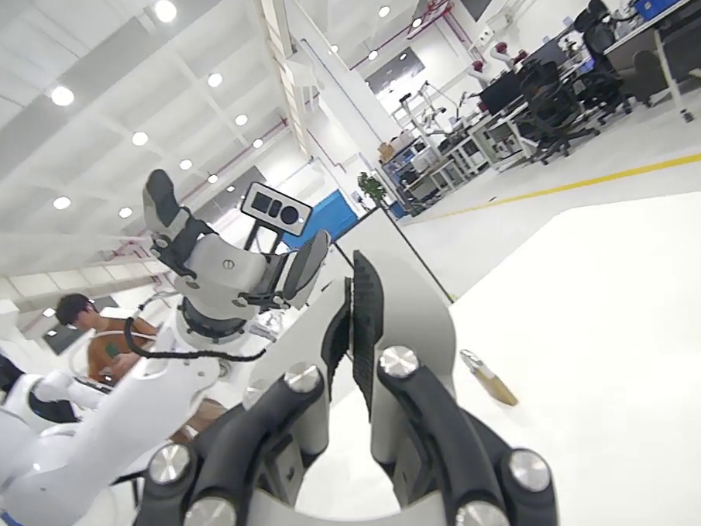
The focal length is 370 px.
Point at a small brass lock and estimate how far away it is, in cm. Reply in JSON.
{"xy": [489, 377], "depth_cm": 34.7}
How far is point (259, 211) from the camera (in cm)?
35.6
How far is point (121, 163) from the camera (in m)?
5.052
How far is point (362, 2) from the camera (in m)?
5.555
